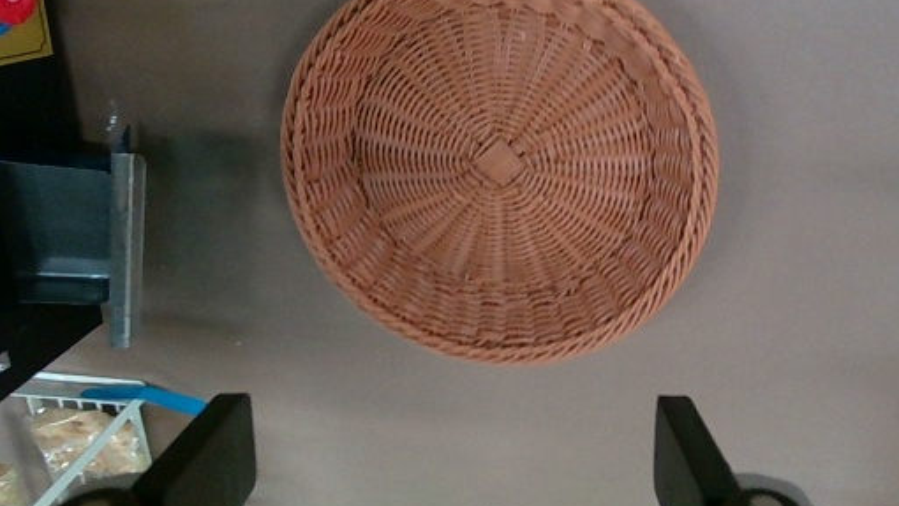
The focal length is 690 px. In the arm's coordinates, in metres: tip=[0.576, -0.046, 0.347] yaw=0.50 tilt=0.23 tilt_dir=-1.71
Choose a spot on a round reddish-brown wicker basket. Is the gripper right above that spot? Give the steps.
Round reddish-brown wicker basket: at (499, 141)
Spot straight below the gripper: (555, 98)
Error right in the picture ~ -0.040 m
Error up in the picture ~ -0.032 m
Picture right, in the arm's axes = (cos(yaw), sin(yaw)) = (cos(0.50), sin(0.50)) = (0.878, 0.479)
Picture up, in the arm's axes = (-sin(yaw), cos(yaw)) = (-0.479, 0.878)
Move = error right * picture right + error up * picture up = -0.040 * (0.878, 0.479) + (-0.032) * (-0.479, 0.878) = (-0.020, -0.047) m
New position = tip + move = (0.576, -0.046) + (-0.020, -0.047) = (0.556, -0.093) m
Distance to move = sqrt((-0.020)**2 + (-0.047)**2) = 0.051 m
Lined up (within 0.02 m)? 0.051 >= 0.02, so no
